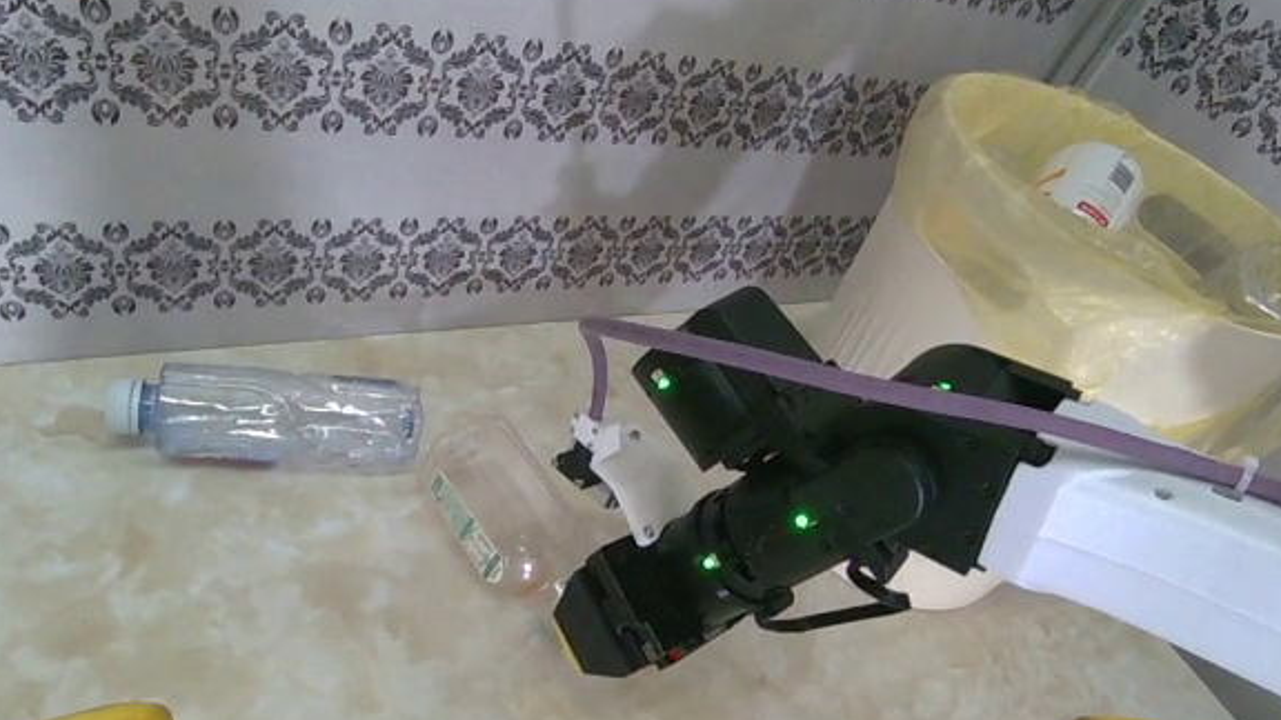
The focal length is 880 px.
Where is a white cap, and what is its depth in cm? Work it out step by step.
Pixel: (125, 394)
Opposite edges: (120, 434), (125, 379)
Apparent span = √((125 - 120)² + (434 - 379)²) = 55 px
Real span ≈ 3.2 cm
Depth = focal length · real span / apparent span = 880 · 3.2 / 55 = 51.2 cm
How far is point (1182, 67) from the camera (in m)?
0.686
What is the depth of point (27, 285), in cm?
51.2
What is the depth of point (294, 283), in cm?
59.7
